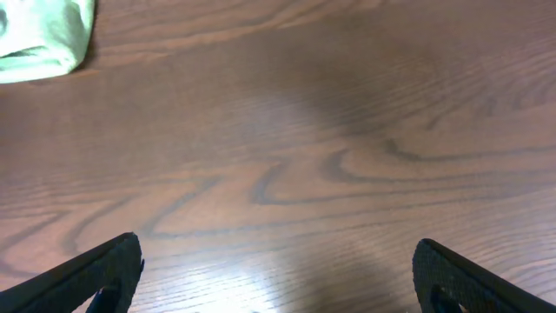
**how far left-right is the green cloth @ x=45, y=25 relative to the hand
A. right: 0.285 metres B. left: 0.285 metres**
B.

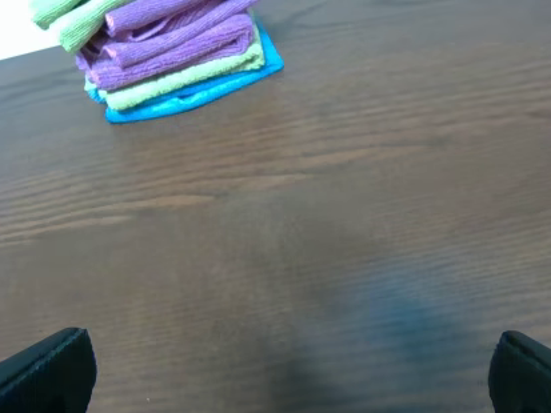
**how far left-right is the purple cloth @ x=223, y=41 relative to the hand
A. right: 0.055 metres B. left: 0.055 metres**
B.

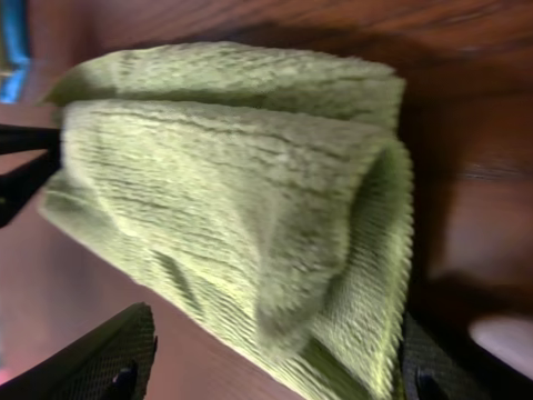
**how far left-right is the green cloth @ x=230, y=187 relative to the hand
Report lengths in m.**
Left: 0.013 metres

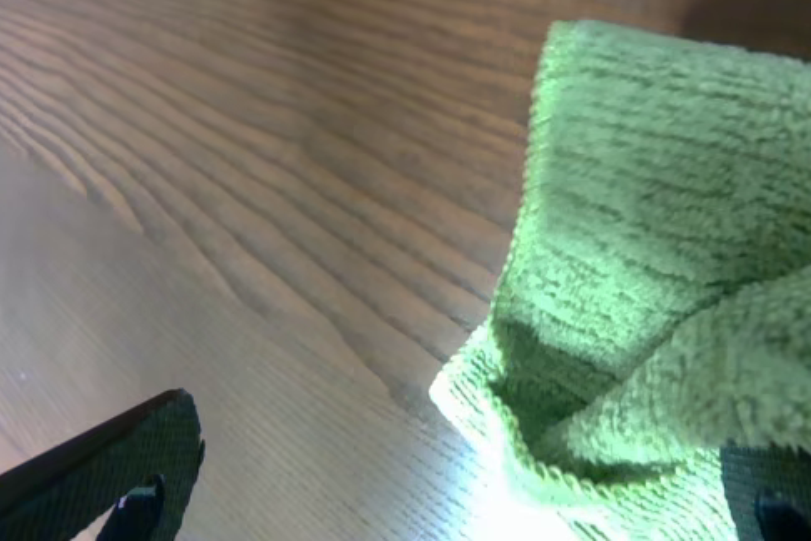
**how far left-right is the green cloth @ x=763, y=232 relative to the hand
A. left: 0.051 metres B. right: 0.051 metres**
B.

